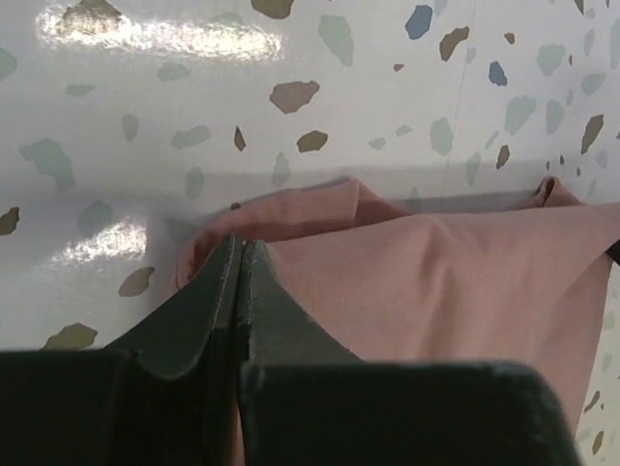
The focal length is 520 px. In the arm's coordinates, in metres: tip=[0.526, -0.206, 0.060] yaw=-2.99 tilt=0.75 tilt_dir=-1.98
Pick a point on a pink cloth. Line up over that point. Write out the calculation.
Pink cloth: at (449, 292)
Going straight down, the gripper lands at: (193, 205)
Gap right in the image ~ 0.088 m
Gap up in the image ~ -0.036 m
Image right, in the arm's axes = (cos(yaw), sin(yaw)) = (cos(-2.99), sin(-2.99)) = (-0.989, -0.151)
Image up, in the arm's axes = (-sin(yaw), cos(yaw)) = (0.151, -0.989)
Move = gap right * image right + gap up * image up = 0.088 * (-0.989, -0.151) + (-0.036) * (0.151, -0.989) = (-0.092, 0.022) m
Goal = tip + move = (0.526, -0.206) + (-0.092, 0.022) = (0.434, -0.184) m
Distance to move = sqrt((-0.092)**2 + 0.022**2) = 0.095 m
Lined up to begin with (within 0.02 m)? 0.095 >= 0.02, so no
